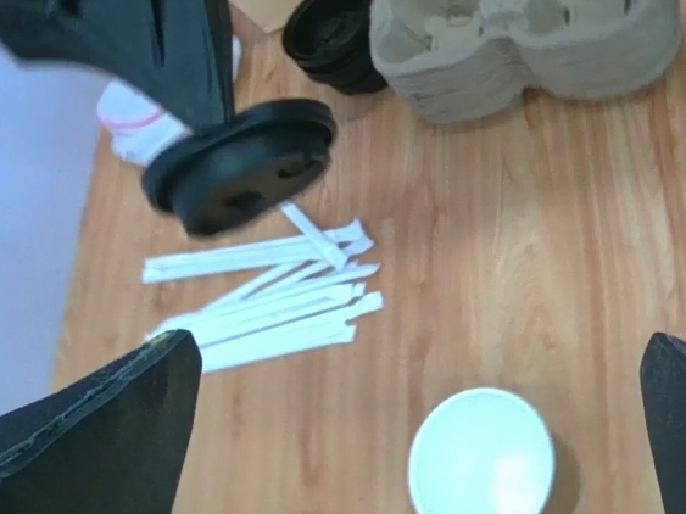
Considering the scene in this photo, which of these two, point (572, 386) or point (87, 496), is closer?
point (87, 496)

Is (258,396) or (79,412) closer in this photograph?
(79,412)

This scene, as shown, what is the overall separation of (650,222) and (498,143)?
14.6cm

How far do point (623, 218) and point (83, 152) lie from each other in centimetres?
64.5

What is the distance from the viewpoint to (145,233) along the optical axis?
844 mm

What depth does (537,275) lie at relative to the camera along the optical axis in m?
0.559

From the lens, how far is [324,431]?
620 mm

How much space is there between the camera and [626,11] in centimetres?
52.3

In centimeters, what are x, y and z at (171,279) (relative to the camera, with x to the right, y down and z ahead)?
(-16.4, 2.2, 79.2)

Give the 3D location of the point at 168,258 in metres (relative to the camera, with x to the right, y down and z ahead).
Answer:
(-0.169, 0.002, 0.804)

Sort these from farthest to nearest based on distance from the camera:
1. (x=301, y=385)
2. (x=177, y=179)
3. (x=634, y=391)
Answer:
(x=301, y=385) → (x=634, y=391) → (x=177, y=179)

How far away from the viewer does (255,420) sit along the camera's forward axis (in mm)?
664

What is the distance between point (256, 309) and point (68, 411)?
0.598 m

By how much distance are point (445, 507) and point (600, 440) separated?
0.363 feet

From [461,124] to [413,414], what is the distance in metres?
0.241

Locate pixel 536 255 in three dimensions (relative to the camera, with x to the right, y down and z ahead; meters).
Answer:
(0.142, -0.001, 0.567)

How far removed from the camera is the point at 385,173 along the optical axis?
680 millimetres

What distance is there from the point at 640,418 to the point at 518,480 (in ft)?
0.292

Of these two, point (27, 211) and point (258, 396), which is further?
point (27, 211)

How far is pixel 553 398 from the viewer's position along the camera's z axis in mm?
519

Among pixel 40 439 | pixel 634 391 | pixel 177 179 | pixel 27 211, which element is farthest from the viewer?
pixel 27 211

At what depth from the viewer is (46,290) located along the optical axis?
86.7 centimetres

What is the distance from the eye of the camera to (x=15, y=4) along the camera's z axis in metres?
0.333
